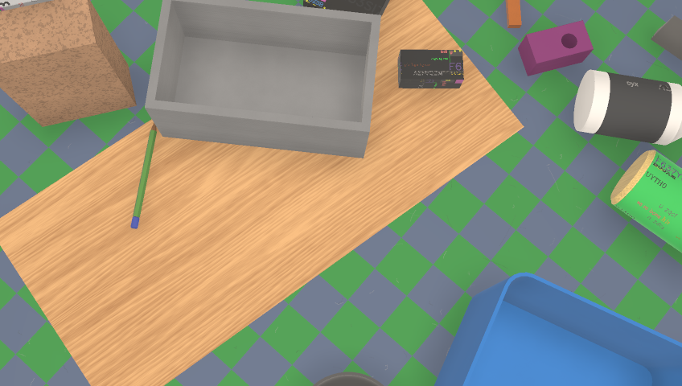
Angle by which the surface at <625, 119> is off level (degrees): 44°
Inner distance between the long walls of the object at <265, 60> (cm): 10.0 centimeters
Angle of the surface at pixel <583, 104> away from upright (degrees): 0°
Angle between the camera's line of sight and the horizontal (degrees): 77°
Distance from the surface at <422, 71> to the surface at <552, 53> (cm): 13.3 centimeters
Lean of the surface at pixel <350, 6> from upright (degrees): 90°
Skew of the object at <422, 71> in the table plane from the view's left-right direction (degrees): 0°
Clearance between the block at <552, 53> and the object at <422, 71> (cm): 6.6 centimeters
